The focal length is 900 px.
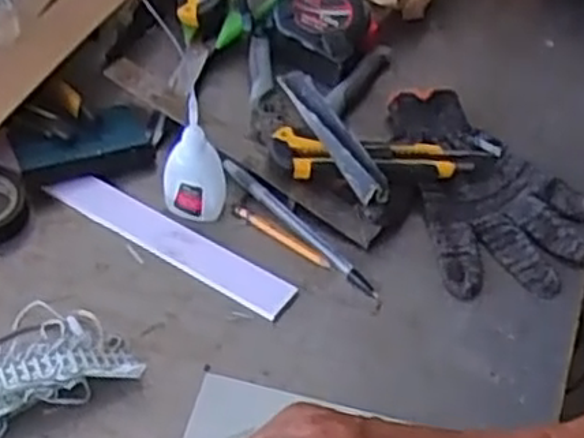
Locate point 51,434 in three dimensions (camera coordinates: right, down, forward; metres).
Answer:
(-0.150, 0.134, 0.560)

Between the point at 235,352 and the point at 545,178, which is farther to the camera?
the point at 545,178

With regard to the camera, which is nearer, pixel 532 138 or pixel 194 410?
pixel 194 410

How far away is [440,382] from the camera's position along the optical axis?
23.48 inches

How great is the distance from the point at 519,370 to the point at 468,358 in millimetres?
35

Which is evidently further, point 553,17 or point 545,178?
point 553,17

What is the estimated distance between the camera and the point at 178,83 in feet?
2.336

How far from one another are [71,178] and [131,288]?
0.345 feet

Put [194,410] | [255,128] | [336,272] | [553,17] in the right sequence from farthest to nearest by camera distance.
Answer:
1. [553,17]
2. [255,128]
3. [336,272]
4. [194,410]

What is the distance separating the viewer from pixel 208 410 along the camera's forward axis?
571mm

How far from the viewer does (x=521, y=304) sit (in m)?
0.636

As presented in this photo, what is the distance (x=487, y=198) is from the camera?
2.258 feet

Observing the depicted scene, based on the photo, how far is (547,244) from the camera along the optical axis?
26.19 inches

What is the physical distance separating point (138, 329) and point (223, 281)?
0.220ft

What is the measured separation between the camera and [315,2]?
2.473 ft

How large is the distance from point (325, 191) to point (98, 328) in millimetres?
195

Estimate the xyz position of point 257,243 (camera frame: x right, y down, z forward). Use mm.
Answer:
(-25, 18, 651)

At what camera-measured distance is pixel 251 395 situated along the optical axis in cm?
57.7

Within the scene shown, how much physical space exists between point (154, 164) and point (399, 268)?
0.202 m

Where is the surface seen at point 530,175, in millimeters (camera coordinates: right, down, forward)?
(186, -34, 701)

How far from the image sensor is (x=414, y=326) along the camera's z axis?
618 mm

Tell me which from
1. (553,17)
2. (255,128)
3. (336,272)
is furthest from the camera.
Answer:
(553,17)

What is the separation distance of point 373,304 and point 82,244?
0.698 ft
